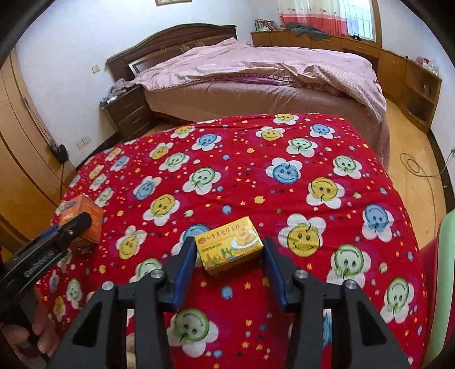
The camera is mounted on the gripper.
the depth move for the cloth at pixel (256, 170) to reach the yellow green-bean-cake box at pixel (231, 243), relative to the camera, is closer
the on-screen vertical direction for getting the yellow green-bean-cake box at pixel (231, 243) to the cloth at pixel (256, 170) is up
